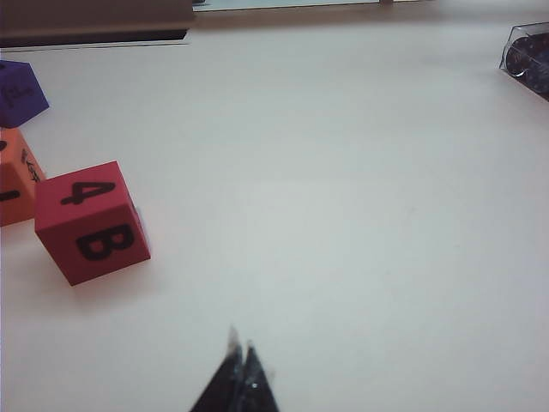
<question>For alignment with the orange block at (20, 169), would you move the gripper left or right?</question>
<answer>Left</answer>
<question>What distance is the red block at (88, 227) from the robot's fingertips? Roughly is fine. Say it as you would aloud.</question>
<answer>One hundred seventy-two millimetres</answer>
<question>How deep is the orange block at (20, 169) relative to the fingertips, in the gripper's pointing direction? Roughly is fine. Say it as you would aloud.</question>
<answer>One hundred eighty-eight millimetres</answer>
<question>How far left/right must the TCP travel to sit in line with the purple block at (21, 96)? Roughly is fine. Say it as you would aloud.</question>
<answer>Left by two hundred sixty-seven millimetres</answer>
